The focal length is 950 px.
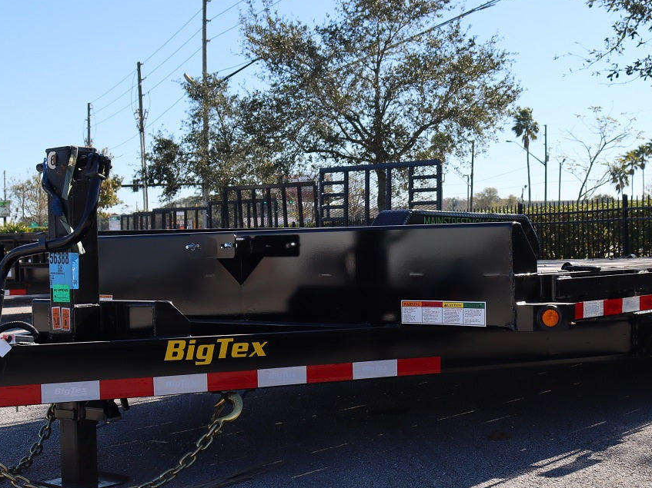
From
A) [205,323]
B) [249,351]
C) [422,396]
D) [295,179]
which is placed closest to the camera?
[249,351]

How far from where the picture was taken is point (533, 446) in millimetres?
5321

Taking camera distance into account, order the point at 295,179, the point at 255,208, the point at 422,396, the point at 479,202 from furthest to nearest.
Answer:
the point at 479,202 → the point at 295,179 → the point at 255,208 → the point at 422,396

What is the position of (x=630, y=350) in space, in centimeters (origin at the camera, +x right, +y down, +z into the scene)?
(186, 65, 567)

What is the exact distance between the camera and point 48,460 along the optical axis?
5.27 meters

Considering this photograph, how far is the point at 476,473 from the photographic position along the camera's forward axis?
4.76 meters

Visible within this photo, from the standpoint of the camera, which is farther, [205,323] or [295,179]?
[295,179]

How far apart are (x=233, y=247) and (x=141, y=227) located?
72.3 ft

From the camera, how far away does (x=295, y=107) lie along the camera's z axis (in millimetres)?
25935

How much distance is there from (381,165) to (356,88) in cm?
1652

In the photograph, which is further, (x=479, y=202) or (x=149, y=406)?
(x=479, y=202)

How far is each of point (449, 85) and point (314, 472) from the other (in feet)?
71.4

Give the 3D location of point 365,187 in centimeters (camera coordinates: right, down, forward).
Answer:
(44, -62, 1052)

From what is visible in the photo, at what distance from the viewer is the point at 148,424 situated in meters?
6.20

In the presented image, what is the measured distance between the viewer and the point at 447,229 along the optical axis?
4859 millimetres

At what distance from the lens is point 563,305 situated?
488cm

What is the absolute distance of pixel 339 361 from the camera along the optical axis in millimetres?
4826

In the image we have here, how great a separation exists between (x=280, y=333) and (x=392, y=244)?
0.80 metres

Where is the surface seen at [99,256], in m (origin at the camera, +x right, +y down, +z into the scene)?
(-1.39, 0.08, 5.97)

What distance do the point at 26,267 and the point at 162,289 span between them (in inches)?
321

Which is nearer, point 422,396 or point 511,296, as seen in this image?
point 511,296

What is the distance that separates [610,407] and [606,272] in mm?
1326

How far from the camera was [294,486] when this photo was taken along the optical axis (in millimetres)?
4609
